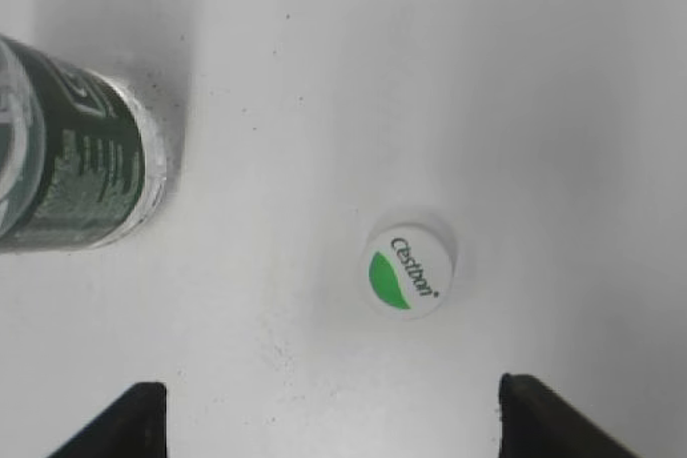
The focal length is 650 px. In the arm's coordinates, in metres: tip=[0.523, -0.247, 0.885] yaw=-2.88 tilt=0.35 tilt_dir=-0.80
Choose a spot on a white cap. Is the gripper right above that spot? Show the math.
White cap: pixel (406, 260)
Going straight down, the gripper lands at: (383, 331)
Offset right in the image ≈ 0.009 m
Offset up in the image ≈ 0.026 m
Image right, in the arm's axes = (cos(yaw), sin(yaw)) = (cos(-2.88), sin(-2.88)) = (-0.966, -0.259)
Image up, in the arm's axes = (-sin(yaw), cos(yaw)) = (0.259, -0.966)
Move = offset right * image right + offset up * image up = 0.009 * (-0.966, -0.259) + 0.026 * (0.259, -0.966) = (-0.002, -0.027) m
Target = tip + move = (0.523, -0.247) + (-0.002, -0.027) = (0.521, -0.274) m
Distance to move = sqrt((-0.002)^2 + (-0.027)^2) = 0.027 m
Lined up (within 0.02 m)? 0.027 >= 0.02, so no
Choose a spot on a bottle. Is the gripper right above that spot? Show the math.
Bottle: pixel (36, 153)
Going straight down, the gripper lands at: (383, 331)
Offset right in the image ≈ -0.075 m
Offset up in the image ≈ 0.054 m
Image right, in the arm's axes = (cos(yaw), sin(yaw)) = (cos(-2.88), sin(-2.88)) = (-0.966, -0.259)
Image up, in the arm's axes = (-sin(yaw), cos(yaw)) = (0.259, -0.966)
Move = offset right * image right + offset up * image up = -0.075 * (-0.966, -0.259) + 0.054 * (0.259, -0.966) = (0.086, -0.033) m
Target = tip + move = (0.523, -0.247) + (0.086, -0.033) = (0.609, -0.280) m
Distance to move = sqrt(0.086^2 + (-0.033)^2) = 0.092 m
Lined up (within 0.02 m)? 0.092 >= 0.02, so no
